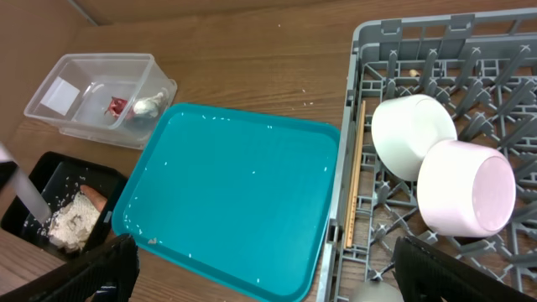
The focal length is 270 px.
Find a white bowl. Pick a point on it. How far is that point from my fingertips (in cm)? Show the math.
Where the fingertips would meet: pixel (265, 249), depth ≈ 9.5 cm
White bowl: pixel (413, 124), depth ≈ 32.4 cm
Ahead = object depth − fingertip depth = 32.4 − 9.5 = 22.9 cm
Right of the fingertips ≈ 17.6 cm
Down from the fingertips ≈ -6.5 cm
Distance = √(ahead² + right² + down²) = √(22.9² + 17.6² + (-6.5)²) = 29.6 cm
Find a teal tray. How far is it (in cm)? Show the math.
Pixel: (222, 206)
Edges: (209, 278), (237, 111)
Size in the image = √((237 − 209)² + (278 − 111)²) = 169 px
Real size ≈ 31.1 cm
Depth = focal length × real size ÷ size in the image = 270 × 31.1 ÷ 169 = 49.7 cm
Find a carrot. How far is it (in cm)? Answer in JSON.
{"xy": [97, 200], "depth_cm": 57.6}
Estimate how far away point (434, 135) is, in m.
0.33
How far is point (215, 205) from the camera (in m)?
0.49
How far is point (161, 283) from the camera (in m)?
0.46
